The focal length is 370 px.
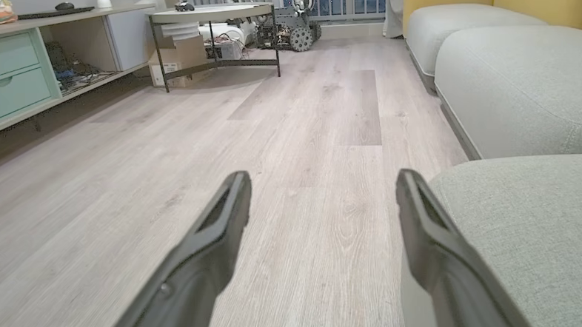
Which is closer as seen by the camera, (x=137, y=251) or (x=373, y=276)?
(x=373, y=276)

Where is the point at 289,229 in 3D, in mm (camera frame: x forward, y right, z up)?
(985, -2, -171)

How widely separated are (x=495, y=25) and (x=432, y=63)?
0.316 m

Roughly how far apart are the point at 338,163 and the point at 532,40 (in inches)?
29.91

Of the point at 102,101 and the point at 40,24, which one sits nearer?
the point at 40,24

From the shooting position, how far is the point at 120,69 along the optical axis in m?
2.119

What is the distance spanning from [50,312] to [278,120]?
42.09 inches

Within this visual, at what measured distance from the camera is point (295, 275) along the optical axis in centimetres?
84.3

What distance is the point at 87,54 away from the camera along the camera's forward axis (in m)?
2.110

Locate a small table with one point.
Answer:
[215, 15]

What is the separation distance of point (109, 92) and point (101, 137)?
2.797 ft

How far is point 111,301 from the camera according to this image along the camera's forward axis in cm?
84.7

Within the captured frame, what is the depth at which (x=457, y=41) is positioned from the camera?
1.370 meters

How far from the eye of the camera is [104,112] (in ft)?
6.764

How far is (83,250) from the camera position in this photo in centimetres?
101.8

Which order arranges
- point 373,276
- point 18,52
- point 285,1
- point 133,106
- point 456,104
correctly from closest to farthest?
point 373,276
point 456,104
point 18,52
point 133,106
point 285,1

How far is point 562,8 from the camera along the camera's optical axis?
1.501 meters

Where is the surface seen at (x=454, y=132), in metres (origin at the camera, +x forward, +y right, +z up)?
(1.388, 0.636, 0.116)
